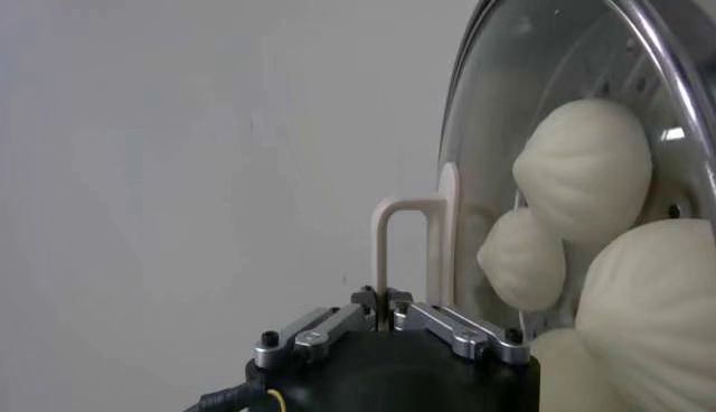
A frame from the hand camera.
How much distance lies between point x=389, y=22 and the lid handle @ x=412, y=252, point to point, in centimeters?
33.5 cm.
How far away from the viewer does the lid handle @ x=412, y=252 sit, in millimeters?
538 mm.
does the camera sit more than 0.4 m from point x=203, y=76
Yes.
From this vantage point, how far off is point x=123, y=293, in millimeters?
523 mm.
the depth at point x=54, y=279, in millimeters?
518 mm.
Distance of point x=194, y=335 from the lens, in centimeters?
52.8 cm.
